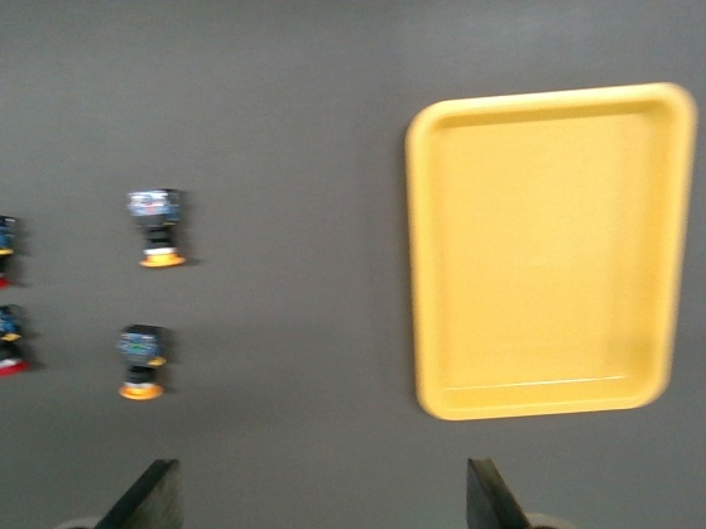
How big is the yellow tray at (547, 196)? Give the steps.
Actual size ≈ 33.4 cm
Opposite edges: (549, 93), (563, 412)
Size in pixels = √((563 - 549)² + (412 - 93)²) = 319 px
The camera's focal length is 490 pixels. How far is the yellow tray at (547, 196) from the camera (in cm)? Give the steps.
Depth = focal length × actual size / size in pixels = 490 × 33.4 / 319 = 51.3 cm
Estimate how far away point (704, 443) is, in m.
0.575
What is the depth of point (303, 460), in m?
0.588
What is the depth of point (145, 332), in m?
0.536
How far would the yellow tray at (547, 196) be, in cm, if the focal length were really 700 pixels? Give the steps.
Depth = focal length × actual size / size in pixels = 700 × 33.4 / 319 = 73.3 cm
